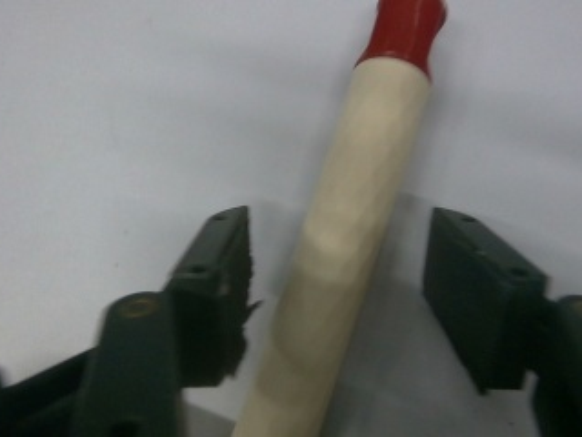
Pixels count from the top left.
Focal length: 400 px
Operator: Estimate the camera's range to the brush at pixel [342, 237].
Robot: Somewhere near 3.5 inches.
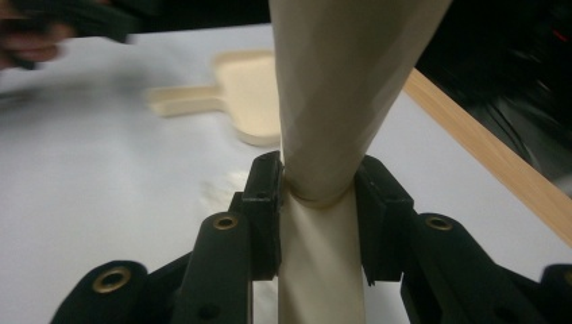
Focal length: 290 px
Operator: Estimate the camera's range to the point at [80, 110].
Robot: Somewhere near 12.8 inches.
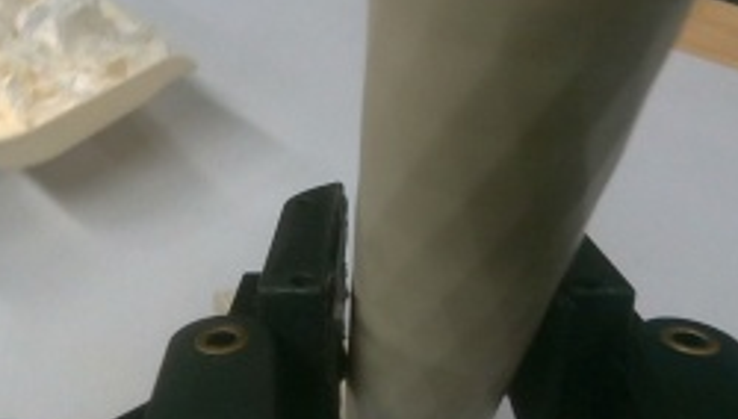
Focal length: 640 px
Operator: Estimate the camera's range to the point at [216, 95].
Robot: Somewhere near 14.4 inches.
